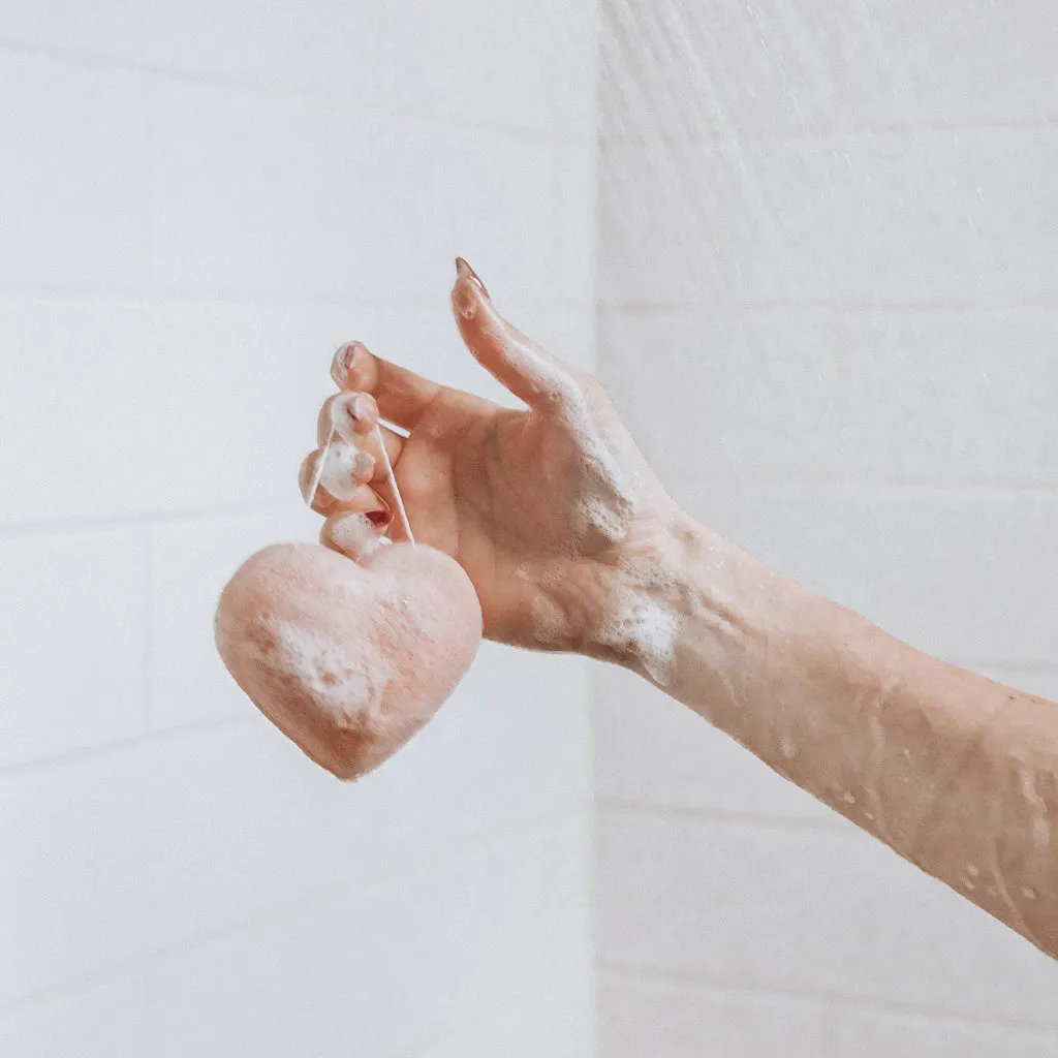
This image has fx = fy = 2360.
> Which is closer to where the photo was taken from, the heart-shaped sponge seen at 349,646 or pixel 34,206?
The heart-shaped sponge seen at 349,646.
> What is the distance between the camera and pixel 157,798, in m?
1.162 m.
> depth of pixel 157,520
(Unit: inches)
45.3 in.
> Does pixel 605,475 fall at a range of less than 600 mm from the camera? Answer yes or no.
No.
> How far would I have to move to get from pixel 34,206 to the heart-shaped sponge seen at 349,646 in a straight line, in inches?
13.6 in.
